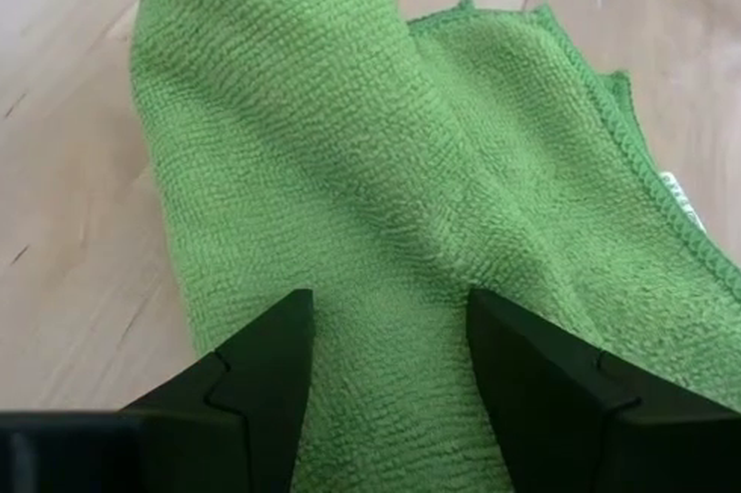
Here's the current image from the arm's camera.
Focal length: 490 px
Input: Along the gripper's pointing direction, how far is the fingertip plane from the green towel located at 386,221? Spell it out.
Output: Twelve millimetres.
Input: up/down in my cam frame to face the green towel located at 386,221
Output: Up.
